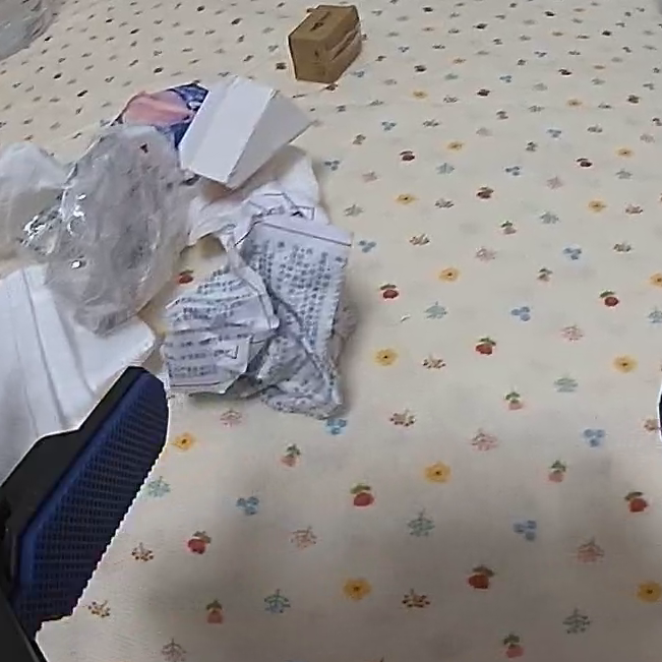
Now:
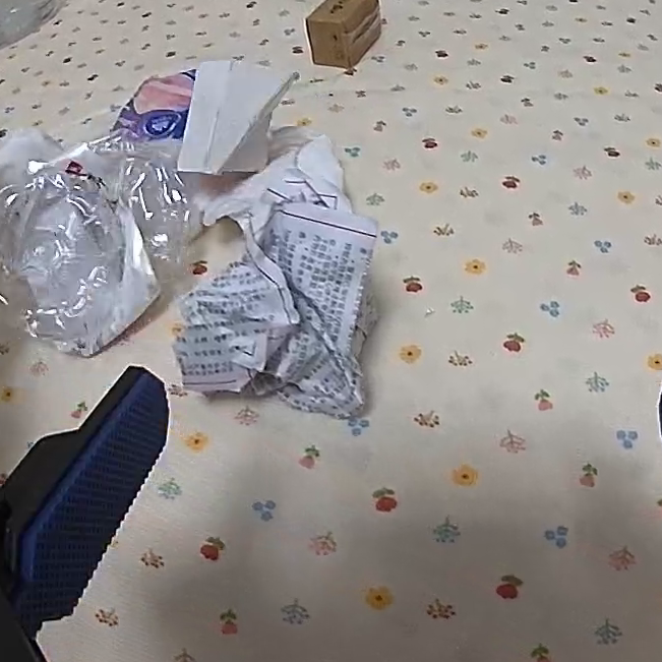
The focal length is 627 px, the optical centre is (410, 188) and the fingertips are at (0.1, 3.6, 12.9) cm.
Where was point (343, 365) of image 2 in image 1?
[321, 368]
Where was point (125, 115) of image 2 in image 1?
[114, 130]
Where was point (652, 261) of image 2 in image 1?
[621, 267]
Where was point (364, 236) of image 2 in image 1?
[339, 245]
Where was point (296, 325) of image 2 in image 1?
[276, 330]
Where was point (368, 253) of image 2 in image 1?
[343, 261]
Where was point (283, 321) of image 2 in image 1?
[264, 326]
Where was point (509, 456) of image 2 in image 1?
[481, 453]
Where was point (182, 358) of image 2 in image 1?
[169, 362]
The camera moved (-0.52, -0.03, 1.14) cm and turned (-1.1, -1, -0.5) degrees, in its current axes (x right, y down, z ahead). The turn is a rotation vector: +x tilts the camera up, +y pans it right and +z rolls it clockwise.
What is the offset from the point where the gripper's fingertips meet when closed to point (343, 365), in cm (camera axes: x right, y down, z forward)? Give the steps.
Match in image 1: (321, 368)
Lens distortion: small
With the camera's turn undone = (321, 368) rotated by (1.1, 1, 0.5) degrees = (331, 354)
Parallax in x = 331 − 343 = -12 px
Pixels from centre = 331 − 410 = -79 px
Depth = (focal length × move right − pixels from centre × move ahead) ÷ parallax = (627 × (-0.52) − (-79) × 1.14) ÷ (-12) = (-326.04 − (-90.06)) ÷ (-12) = -235.98 ÷ (-12) = 19.7 cm
Right of the camera ≈ -2.2 cm
Down from the camera ≈ 5.8 cm
Offset = (right, down, depth) − fingertips = (-2.2, 5.8, 19.7) − (0.1, 3.6, 12.9) = (-2.3, 2.2, 6.8) cm
Would closing now pinch that exact spot? no
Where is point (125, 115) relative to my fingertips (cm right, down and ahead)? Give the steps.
Match in image 1: (114, 130)
Lens distortion: too large to triangulate
Estimated depth ≈ 30.1 cm
Right of the camera ≈ -14.8 cm
Down from the camera ≈ -3.8 cm
Offset = (right, down, depth) − fingertips = (-14.8, -3.8, 30.1) − (0.1, 3.6, 12.9) = (-14.9, -7.4, 17.2) cm
Would closing now pinch that exact spot? no
